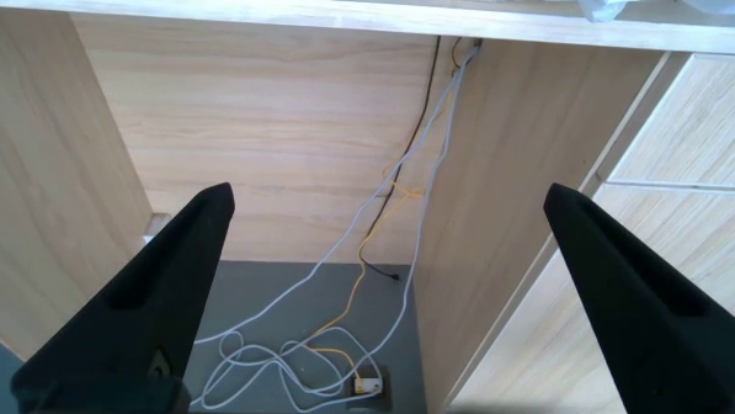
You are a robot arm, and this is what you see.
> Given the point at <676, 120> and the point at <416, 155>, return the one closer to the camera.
the point at <676, 120>
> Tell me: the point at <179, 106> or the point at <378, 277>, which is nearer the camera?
the point at <179, 106>
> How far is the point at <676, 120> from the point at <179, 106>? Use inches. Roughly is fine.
34 in
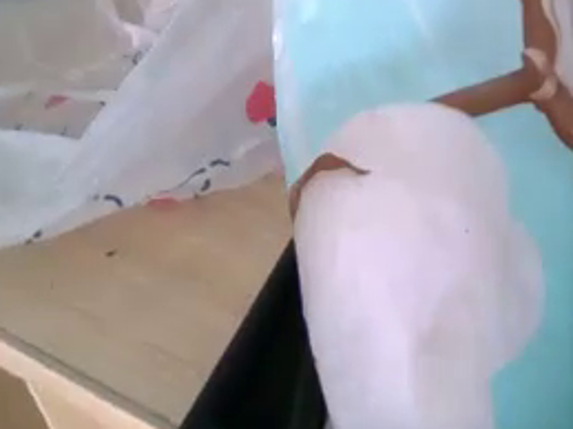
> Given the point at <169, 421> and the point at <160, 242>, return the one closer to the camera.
the point at <169, 421>
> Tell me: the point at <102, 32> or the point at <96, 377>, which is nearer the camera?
the point at <96, 377>
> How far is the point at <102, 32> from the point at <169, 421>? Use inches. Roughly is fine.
13 in
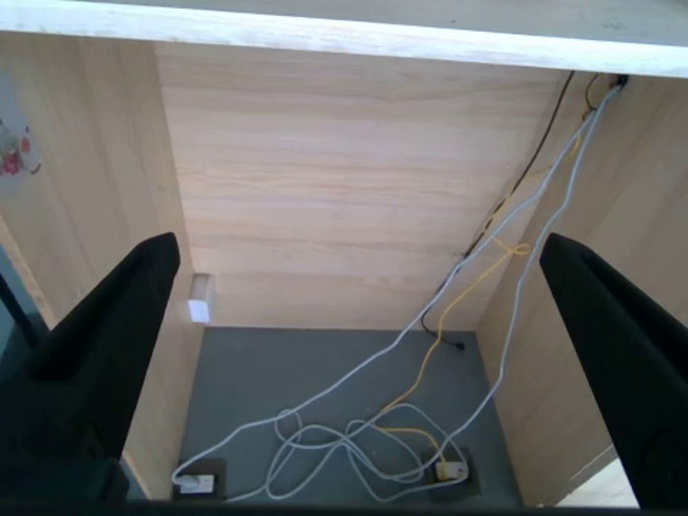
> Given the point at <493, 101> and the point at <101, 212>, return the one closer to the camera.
the point at <101, 212>
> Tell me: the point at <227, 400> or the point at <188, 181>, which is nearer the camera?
the point at <188, 181>
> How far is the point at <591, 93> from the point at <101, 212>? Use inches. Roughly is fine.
31 in
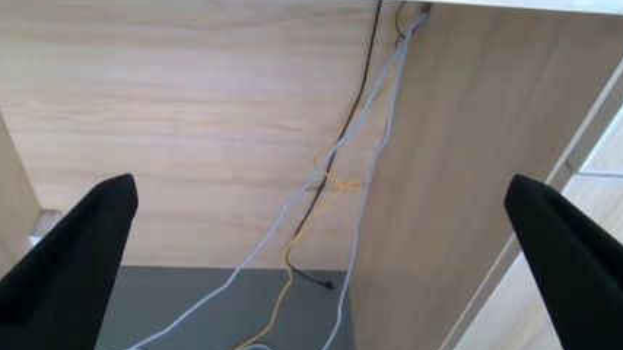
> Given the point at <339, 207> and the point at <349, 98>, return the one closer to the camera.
the point at <349, 98>
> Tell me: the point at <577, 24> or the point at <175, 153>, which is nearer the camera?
the point at <577, 24>
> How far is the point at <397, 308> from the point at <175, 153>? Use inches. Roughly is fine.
21 in
